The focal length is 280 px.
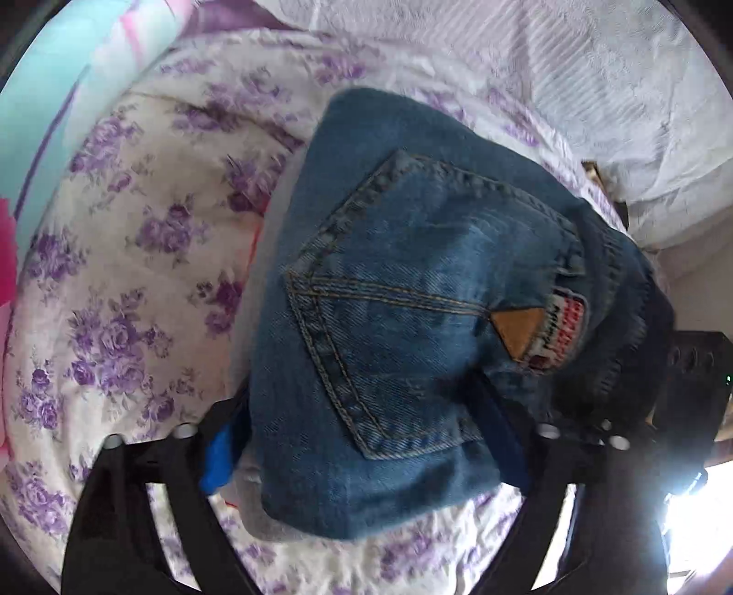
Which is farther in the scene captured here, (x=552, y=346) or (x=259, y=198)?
(x=259, y=198)

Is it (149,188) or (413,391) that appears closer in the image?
(413,391)

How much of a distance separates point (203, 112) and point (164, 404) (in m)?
0.219

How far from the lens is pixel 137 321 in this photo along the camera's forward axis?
13.4cm

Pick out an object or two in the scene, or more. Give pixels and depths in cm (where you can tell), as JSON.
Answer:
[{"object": "floral pillow", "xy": [168, 290], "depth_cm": 14.9}, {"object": "folded pants", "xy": [412, 320], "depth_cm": 9.9}, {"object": "purple-flowered bedsheet", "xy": [114, 274]}]

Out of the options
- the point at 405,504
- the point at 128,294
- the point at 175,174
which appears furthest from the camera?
the point at 175,174

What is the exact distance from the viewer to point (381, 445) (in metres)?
0.089

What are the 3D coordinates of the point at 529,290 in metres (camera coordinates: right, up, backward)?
(0.077, 0.005, -0.115)

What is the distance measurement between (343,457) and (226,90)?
27.4cm

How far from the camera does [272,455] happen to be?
8.9 centimetres

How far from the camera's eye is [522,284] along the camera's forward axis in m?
0.115

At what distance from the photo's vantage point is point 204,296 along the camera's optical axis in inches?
6.35

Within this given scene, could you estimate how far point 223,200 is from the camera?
0.177m

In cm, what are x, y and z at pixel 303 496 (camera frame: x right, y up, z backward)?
(-2.2, -7.0, -8.2)

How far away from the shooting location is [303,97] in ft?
0.625

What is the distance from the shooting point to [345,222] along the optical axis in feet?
0.335

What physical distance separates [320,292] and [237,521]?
6.63 inches

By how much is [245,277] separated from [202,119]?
0.140 m
